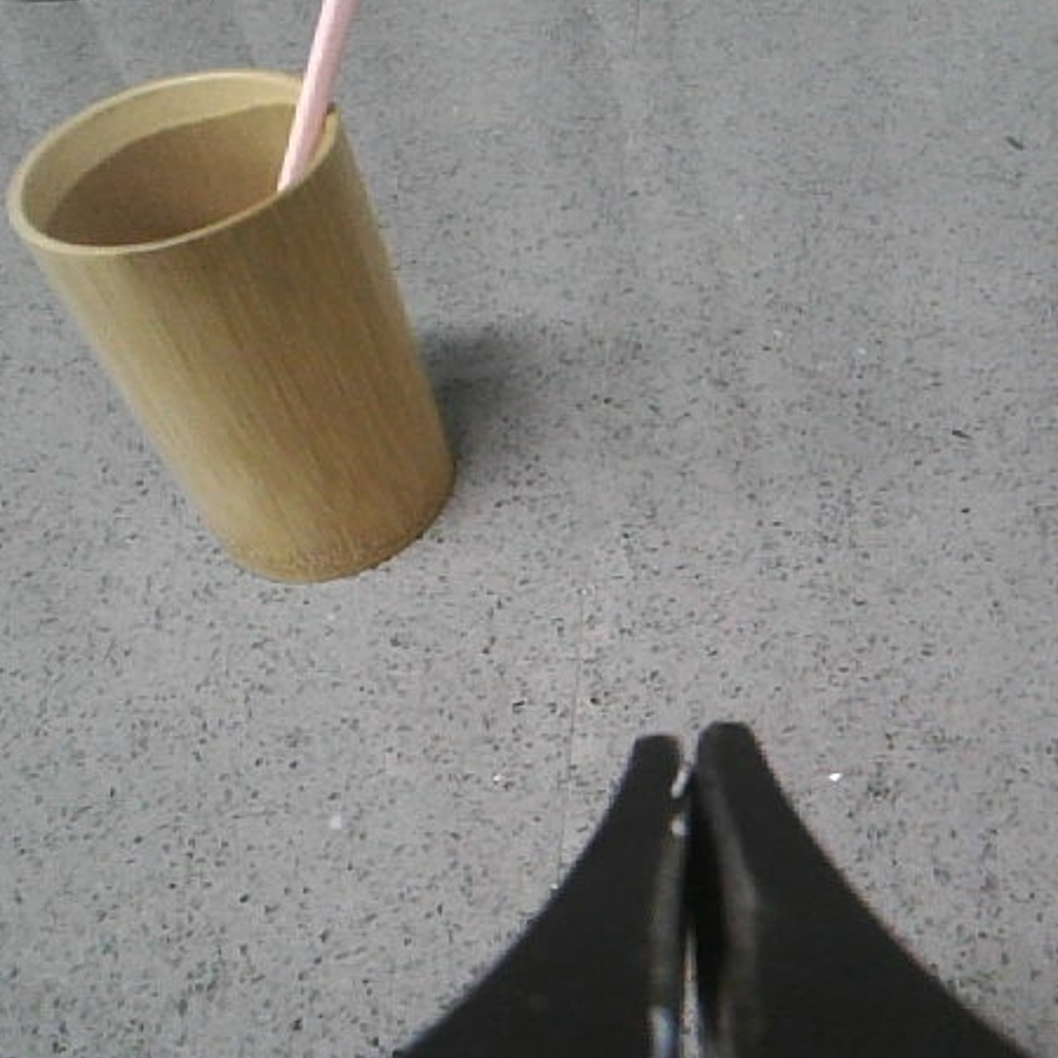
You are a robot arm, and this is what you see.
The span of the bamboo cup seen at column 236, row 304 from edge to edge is 7.8 cm.
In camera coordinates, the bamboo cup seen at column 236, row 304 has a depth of 27.8 cm.
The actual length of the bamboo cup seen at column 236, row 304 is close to 14.5 cm.
